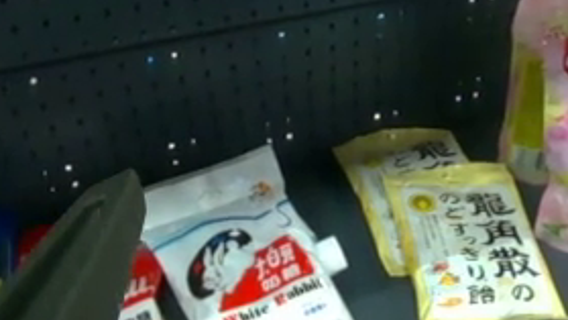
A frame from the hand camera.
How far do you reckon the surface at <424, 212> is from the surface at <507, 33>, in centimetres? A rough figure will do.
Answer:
23
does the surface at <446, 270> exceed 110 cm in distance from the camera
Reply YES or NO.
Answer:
NO
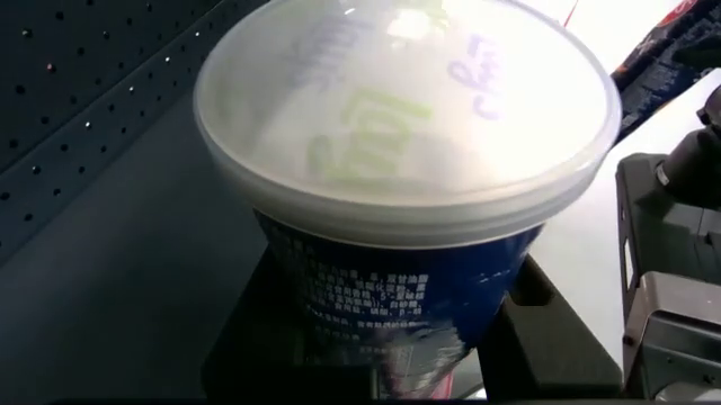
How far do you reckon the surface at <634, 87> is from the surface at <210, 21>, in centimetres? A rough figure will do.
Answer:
48
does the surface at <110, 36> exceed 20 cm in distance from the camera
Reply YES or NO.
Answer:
YES
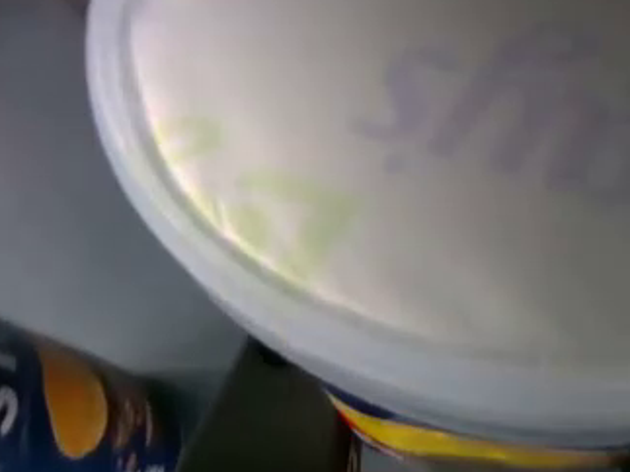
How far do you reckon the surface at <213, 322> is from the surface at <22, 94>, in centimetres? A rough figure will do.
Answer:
19
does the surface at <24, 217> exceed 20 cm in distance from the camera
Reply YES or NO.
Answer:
YES
